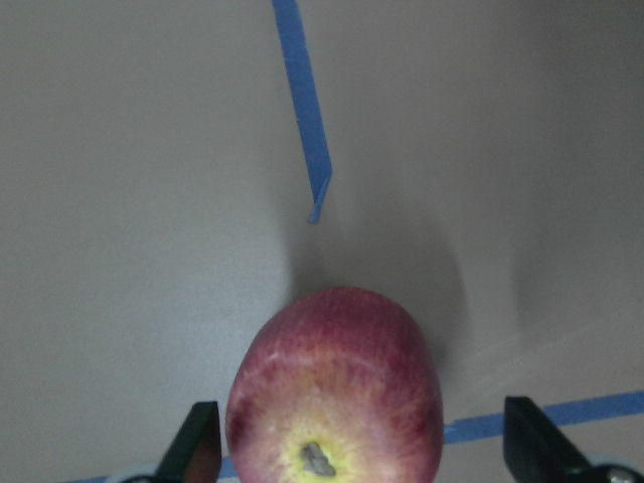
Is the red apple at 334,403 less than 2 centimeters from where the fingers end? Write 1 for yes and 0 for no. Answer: 0
